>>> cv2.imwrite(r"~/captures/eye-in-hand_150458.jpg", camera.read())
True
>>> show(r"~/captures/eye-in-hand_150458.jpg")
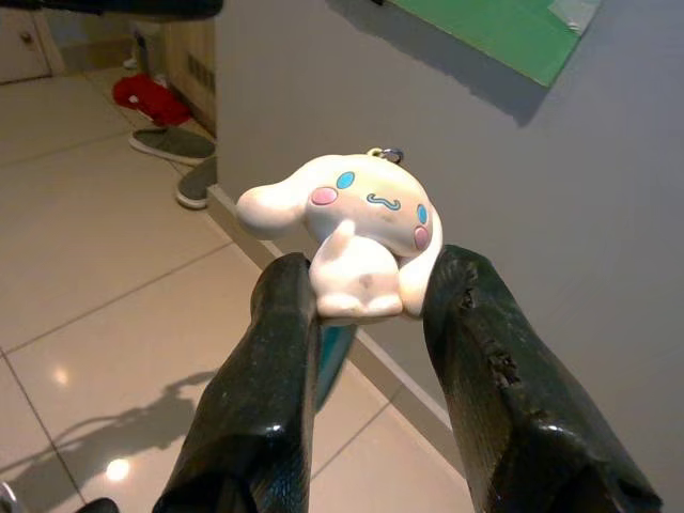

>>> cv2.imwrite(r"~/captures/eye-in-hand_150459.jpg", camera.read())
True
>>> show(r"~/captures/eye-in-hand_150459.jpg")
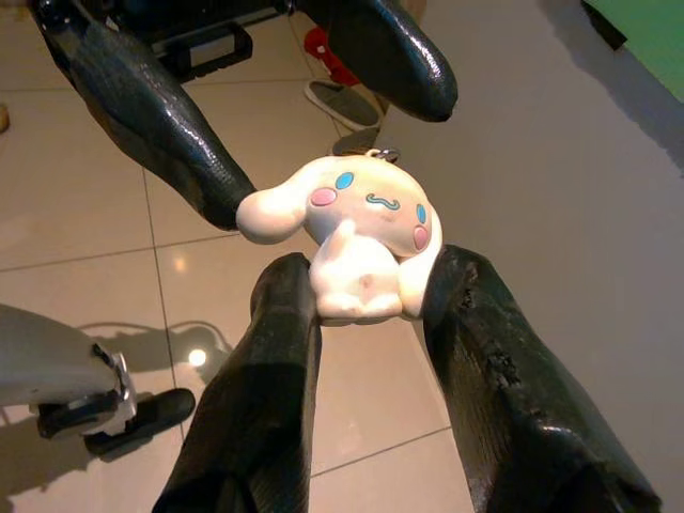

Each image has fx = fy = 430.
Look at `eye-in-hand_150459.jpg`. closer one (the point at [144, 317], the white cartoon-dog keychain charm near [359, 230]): white cartoon-dog keychain charm near [359, 230]
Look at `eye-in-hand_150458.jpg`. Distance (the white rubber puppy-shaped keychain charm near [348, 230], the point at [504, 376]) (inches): 1.7
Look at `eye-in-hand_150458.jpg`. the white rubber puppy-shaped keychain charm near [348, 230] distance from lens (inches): 3.6
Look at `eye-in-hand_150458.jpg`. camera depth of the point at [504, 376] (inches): 2.4
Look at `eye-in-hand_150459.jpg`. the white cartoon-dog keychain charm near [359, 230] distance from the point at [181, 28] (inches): 3.7
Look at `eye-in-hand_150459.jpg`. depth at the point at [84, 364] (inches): 18.0
